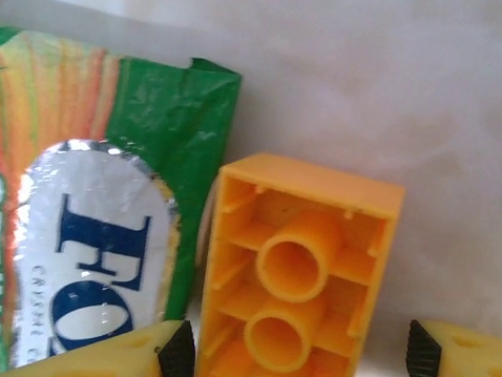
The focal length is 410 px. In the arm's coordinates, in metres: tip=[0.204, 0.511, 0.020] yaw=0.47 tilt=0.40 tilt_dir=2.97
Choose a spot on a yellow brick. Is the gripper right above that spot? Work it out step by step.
Yellow brick: at (299, 265)
Where the gripper would land: (302, 341)
Error right in the picture ≈ 0.002 m
Error up in the picture ≈ 0.022 m
Picture right, in the arm's axes = (cos(yaw), sin(yaw)) = (cos(0.47), sin(0.47)) = (0.892, 0.453)
Picture up, in the arm's axes = (-sin(yaw), cos(yaw)) = (-0.453, 0.892)
Move = error right × picture right + error up × picture up = 0.002 × (0.892, 0.453) + 0.022 × (-0.453, 0.892) = (-0.008, 0.021) m
New position = tip + move = (0.204, 0.511) + (-0.008, 0.021) = (0.196, 0.532) m
Distance to move = √((-0.008)² + 0.021²) = 0.022 m
Lined up (within 0.02 m)? 0.022 ≥ 0.02, so no
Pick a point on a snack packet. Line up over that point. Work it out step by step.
Snack packet: at (68, 233)
Where the gripper would land: (302, 341)
Error right in the picture ≈ -0.047 m
Error up in the picture ≈ 0.026 m
Picture right, in the arm's axes = (cos(yaw), sin(yaw)) = (cos(0.47), sin(0.47)) = (0.892, 0.453)
Picture up, in the arm's axes = (-sin(yaw), cos(yaw)) = (-0.453, 0.892)
Move = error right × picture right + error up × picture up = -0.047 × (0.892, 0.453) + 0.026 × (-0.453, 0.892) = (-0.054, 0.002) m
New position = tip + move = (0.204, 0.511) + (-0.054, 0.002) = (0.150, 0.513) m
Distance to move = √((-0.054)² + 0.002²) = 0.054 m
Lined up before the move (within 0.02 m)? 0.054 ≥ 0.02, so no
